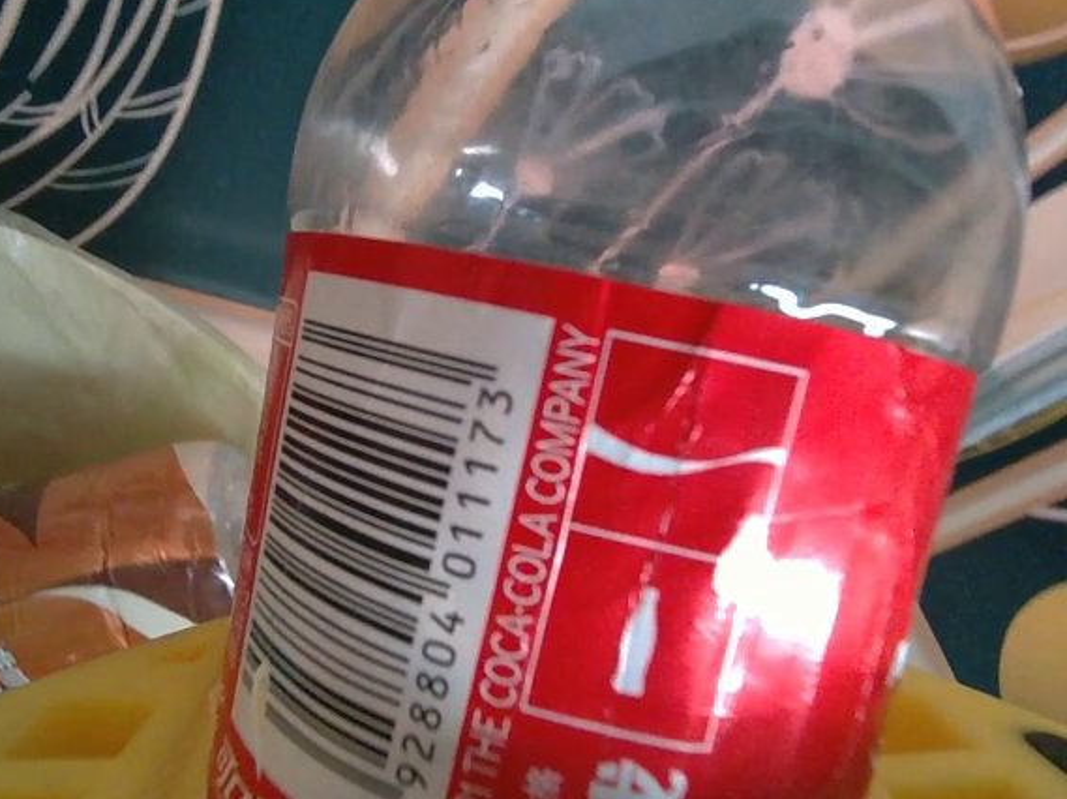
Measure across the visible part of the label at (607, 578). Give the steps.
True size ≈ 5.5 cm
Edge pixels: (248, 526), (907, 623)
Apparent size = sqrt((907 - 248)^2 + (623 - 526)^2) = 666 px
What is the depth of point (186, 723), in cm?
6.6
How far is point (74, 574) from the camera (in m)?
0.175
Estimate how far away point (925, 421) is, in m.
0.057
